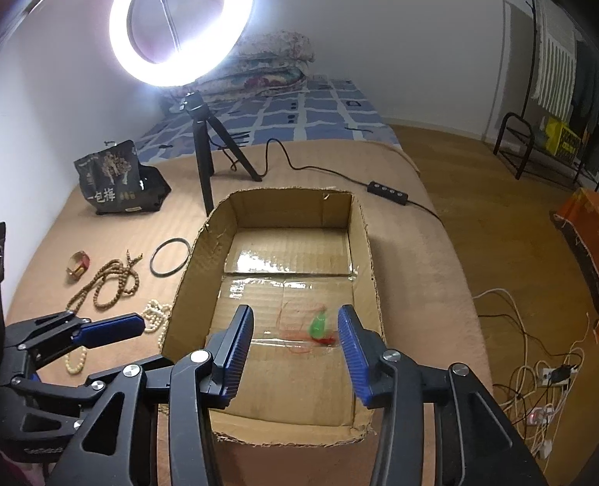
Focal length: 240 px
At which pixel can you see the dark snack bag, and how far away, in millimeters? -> [115, 183], 360 millimetres
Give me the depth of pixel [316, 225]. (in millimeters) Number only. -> 318
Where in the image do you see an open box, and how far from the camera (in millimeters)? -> [362, 240], 241 millimetres
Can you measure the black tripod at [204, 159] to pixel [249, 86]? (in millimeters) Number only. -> 816
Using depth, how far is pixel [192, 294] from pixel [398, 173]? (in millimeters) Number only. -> 412
